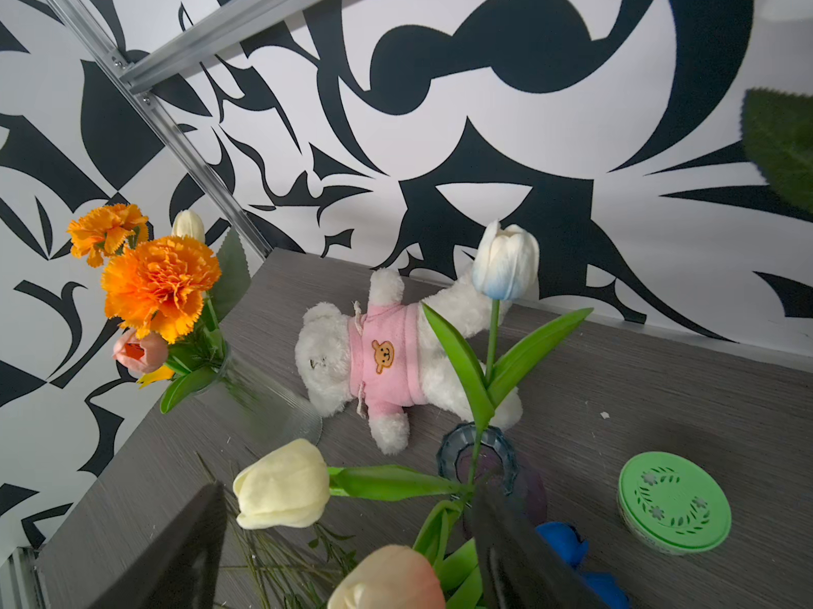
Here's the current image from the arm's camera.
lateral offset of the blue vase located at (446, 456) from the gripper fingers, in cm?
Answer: 6.5 centimetres right or so.
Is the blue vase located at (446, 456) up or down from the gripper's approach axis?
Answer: In the gripper frame, pointing straight at the blue vase located at (446, 456) requires the gripper to move down.
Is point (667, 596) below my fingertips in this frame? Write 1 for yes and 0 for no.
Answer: 1.
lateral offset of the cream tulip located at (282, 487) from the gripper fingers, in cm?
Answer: 3.6 centimetres left or so.
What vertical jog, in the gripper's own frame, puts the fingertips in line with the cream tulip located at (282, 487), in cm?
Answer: Shift 4.9 centimetres down.
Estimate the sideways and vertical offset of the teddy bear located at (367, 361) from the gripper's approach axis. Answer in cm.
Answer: It's 0.3 centimetres right and 17.3 centimetres down in the gripper's frame.
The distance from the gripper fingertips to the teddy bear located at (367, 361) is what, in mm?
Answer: It's 349 millimetres.
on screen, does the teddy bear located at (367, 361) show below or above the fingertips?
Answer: The teddy bear located at (367, 361) appears above the fingertips in the 2D image.
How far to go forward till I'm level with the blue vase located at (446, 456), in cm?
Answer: 13.3 centimetres along the approach axis.
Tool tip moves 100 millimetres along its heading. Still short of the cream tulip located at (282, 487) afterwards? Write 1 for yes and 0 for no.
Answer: 0
